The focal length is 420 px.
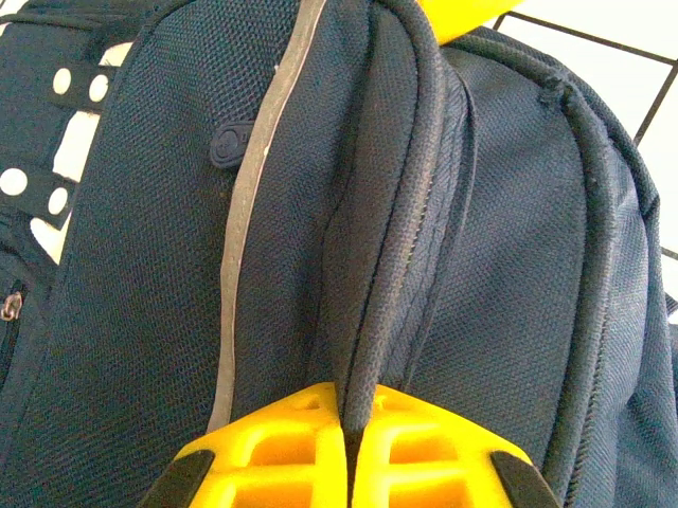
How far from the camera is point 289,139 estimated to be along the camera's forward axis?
0.353ft

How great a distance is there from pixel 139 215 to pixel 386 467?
0.123 meters

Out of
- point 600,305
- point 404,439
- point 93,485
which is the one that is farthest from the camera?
point 93,485

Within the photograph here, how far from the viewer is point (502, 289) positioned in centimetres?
10.1

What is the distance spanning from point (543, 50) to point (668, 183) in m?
0.104

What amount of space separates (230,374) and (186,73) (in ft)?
0.328

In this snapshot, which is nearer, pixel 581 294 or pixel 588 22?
pixel 581 294

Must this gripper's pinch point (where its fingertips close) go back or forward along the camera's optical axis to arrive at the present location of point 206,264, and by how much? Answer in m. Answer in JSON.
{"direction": "forward", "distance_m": 0.035}

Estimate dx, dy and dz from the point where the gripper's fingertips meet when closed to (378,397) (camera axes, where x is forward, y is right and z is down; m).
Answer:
(-0.008, 0.007, -0.005)

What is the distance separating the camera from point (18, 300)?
0.211 m

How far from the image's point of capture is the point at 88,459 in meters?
0.143

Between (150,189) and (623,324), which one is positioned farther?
(150,189)

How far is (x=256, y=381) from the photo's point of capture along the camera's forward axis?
107 mm

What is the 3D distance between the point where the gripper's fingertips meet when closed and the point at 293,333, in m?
0.022

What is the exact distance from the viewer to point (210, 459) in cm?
6.3

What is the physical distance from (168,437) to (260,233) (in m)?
0.071

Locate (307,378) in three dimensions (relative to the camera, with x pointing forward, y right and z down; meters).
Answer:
(0.102, -0.007, 0.030)

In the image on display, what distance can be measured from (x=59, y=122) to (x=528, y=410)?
0.252 metres

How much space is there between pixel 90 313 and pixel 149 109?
78 millimetres

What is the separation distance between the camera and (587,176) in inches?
4.17

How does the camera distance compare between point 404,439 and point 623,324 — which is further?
point 623,324

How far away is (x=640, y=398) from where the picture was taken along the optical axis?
0.126m

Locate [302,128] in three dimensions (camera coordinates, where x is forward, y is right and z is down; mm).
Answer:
(107, -9, -33)

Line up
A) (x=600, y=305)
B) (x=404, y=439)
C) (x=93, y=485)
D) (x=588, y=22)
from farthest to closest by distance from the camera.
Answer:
1. (x=588, y=22)
2. (x=93, y=485)
3. (x=600, y=305)
4. (x=404, y=439)

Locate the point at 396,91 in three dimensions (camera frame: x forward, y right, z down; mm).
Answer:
(88, 13, -35)

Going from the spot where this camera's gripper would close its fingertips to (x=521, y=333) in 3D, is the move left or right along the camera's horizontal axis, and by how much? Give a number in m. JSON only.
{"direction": "right", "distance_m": 0.042}

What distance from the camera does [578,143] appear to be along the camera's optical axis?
0.357 ft
